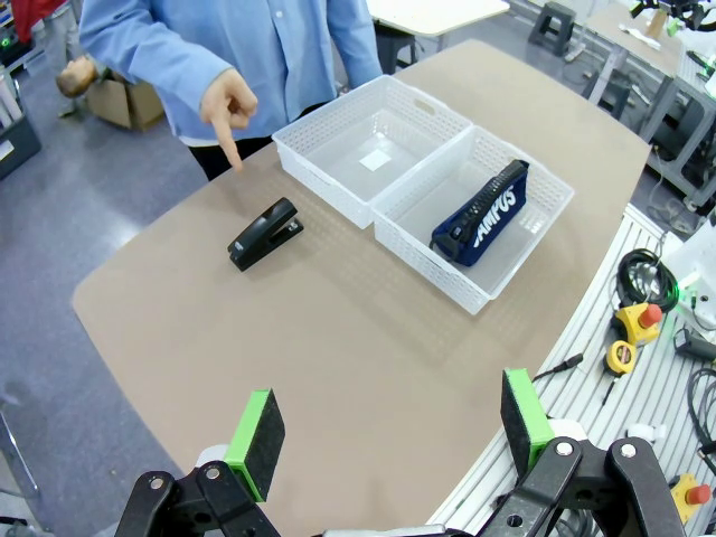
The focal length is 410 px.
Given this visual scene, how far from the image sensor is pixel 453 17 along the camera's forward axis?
1109mm

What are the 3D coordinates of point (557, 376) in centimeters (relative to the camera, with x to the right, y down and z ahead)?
(35.7, 18.3, 66.2)

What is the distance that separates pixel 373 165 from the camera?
70.4cm

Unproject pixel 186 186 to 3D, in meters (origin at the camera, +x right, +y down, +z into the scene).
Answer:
(-0.862, -0.440, 1.851)

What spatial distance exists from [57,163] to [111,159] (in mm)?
451

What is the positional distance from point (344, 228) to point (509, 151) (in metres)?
0.322

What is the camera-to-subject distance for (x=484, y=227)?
0.585m

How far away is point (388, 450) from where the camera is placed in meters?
0.463

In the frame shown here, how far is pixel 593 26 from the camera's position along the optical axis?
65.53 inches

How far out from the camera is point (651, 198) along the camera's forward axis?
2.022 m

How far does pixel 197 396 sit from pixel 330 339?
0.193 m

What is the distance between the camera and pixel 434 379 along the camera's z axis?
51.4 cm

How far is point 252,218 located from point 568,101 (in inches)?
33.41

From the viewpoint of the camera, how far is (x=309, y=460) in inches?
17.76

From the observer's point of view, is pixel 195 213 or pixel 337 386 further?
pixel 195 213

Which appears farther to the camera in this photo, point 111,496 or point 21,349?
point 21,349

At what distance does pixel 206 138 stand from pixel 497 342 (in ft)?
2.087

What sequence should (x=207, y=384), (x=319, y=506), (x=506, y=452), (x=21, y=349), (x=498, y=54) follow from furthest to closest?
(x=21, y=349) → (x=498, y=54) → (x=506, y=452) → (x=207, y=384) → (x=319, y=506)

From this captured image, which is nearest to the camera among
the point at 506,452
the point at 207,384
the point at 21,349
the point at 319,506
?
the point at 319,506

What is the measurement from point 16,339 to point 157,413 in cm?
161.9

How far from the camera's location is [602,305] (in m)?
0.753

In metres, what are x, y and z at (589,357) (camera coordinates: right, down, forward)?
(0.439, 0.158, 0.686)

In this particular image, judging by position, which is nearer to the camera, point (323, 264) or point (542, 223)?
point (323, 264)
